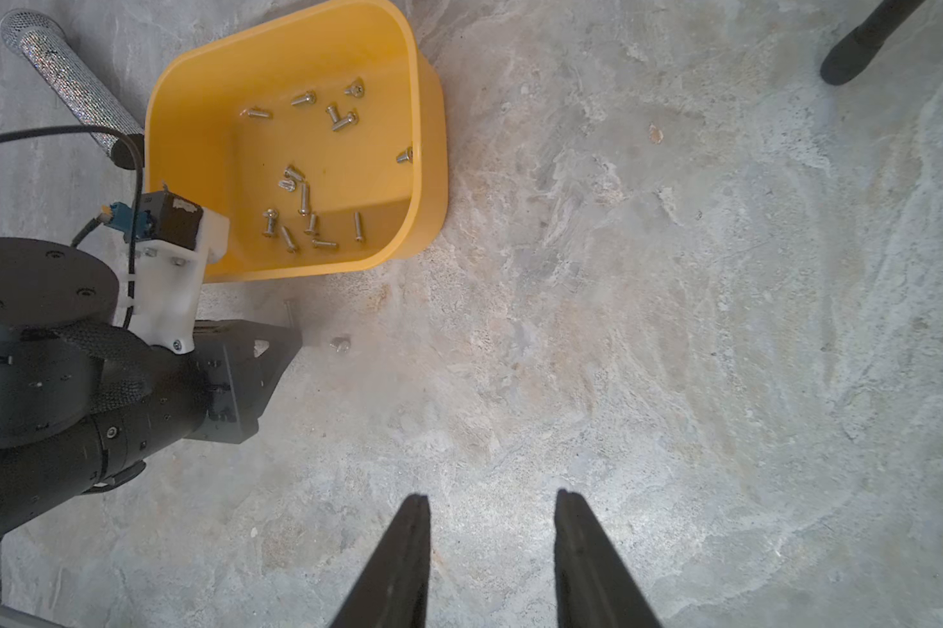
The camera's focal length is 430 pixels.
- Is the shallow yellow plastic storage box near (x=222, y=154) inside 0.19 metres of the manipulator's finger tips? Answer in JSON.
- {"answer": false}
